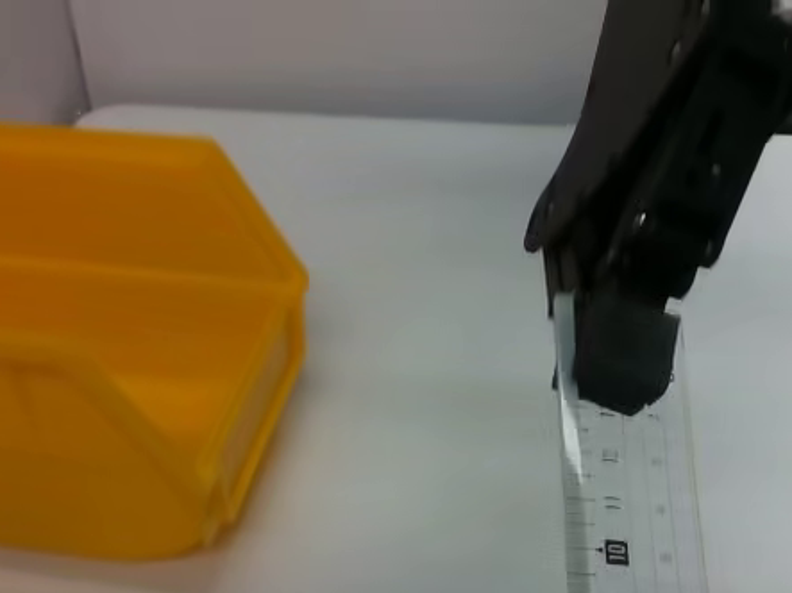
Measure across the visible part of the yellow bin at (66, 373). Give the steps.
Physical span ≈ 16.8 cm
Endpoints: (52, 551), (85, 133)
Span in pixels = sqrt((85 - 52)^2 + (551 - 133)^2) = 419 px
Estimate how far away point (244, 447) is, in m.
0.416
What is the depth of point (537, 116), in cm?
72.7
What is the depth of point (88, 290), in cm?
48.1
